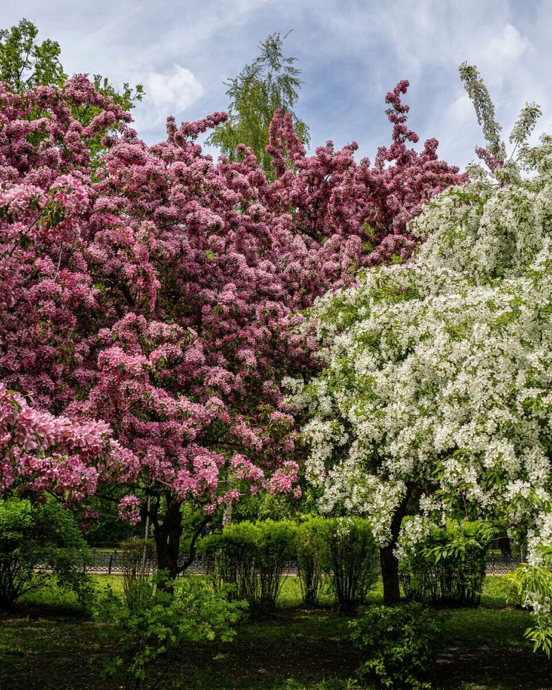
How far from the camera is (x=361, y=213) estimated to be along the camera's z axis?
14.0m

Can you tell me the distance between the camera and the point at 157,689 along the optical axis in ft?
22.9

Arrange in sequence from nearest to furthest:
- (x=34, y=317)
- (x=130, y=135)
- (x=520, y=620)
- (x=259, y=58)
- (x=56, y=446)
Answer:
(x=56, y=446) → (x=34, y=317) → (x=130, y=135) → (x=520, y=620) → (x=259, y=58)

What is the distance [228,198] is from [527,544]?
24.5 feet

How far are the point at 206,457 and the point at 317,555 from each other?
23.9 ft

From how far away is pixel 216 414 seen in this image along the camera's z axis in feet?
25.7

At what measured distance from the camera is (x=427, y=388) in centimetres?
725

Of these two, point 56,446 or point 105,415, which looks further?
point 105,415

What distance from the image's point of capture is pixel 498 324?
6305 mm

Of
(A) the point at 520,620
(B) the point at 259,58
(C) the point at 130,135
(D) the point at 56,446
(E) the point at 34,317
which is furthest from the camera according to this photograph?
(B) the point at 259,58

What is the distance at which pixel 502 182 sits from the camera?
1043 cm

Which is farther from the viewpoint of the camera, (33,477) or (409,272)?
(409,272)

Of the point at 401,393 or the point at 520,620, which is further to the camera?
the point at 520,620

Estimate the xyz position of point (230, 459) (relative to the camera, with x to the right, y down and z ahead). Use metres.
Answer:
(-0.72, 1.81, 8.43)

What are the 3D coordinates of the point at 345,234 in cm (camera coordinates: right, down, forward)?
(181, -286, 1378)

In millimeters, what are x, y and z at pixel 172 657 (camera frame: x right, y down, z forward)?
(-1691, 5107, 8680)

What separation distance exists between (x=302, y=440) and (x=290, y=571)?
21.3ft

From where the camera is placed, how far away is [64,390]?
6.96 meters

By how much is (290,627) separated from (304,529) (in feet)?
7.72

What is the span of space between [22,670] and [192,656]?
8.60 ft

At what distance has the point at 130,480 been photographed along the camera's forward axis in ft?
21.1

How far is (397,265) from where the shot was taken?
33.8 feet

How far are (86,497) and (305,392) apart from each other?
4586mm
